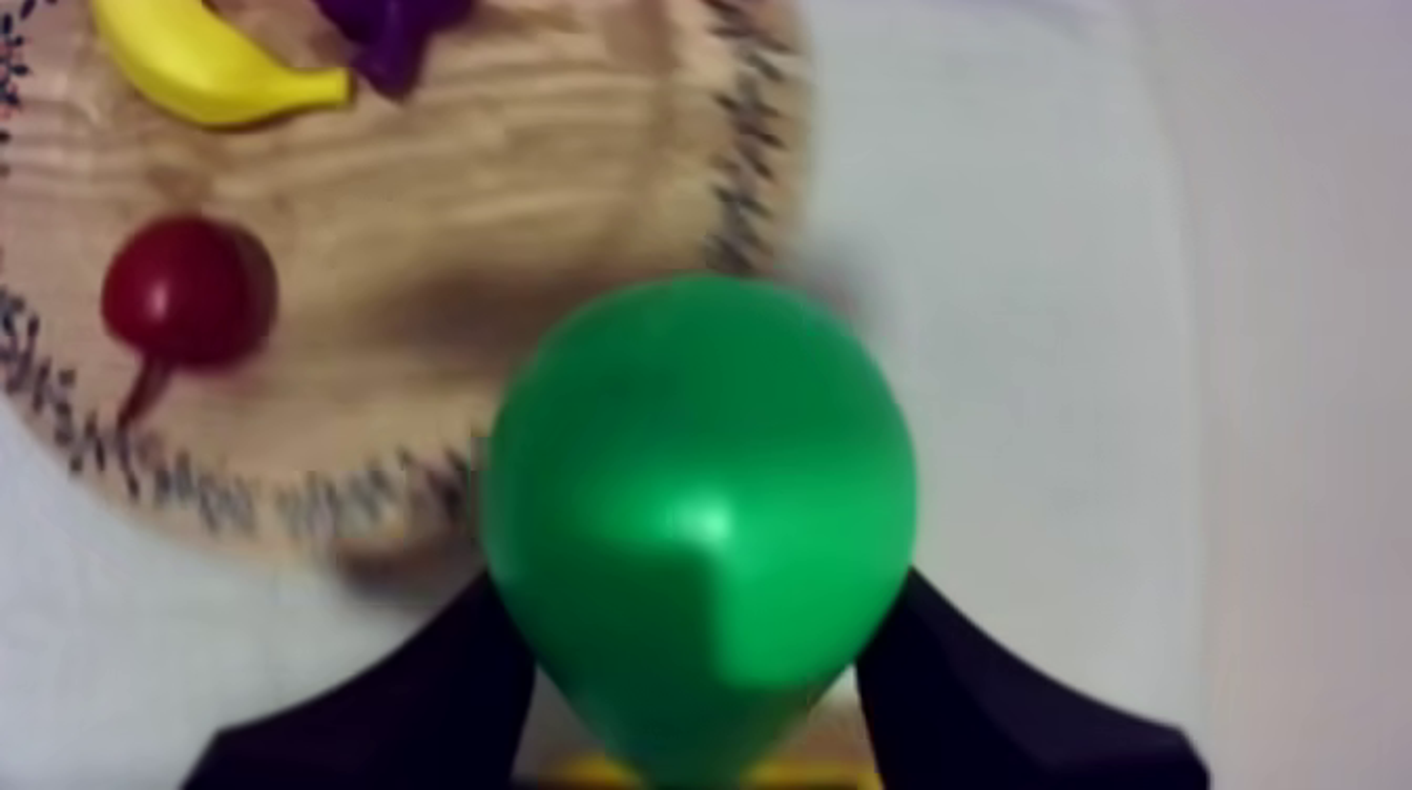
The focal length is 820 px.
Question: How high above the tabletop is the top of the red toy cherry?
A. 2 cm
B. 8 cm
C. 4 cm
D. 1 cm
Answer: C

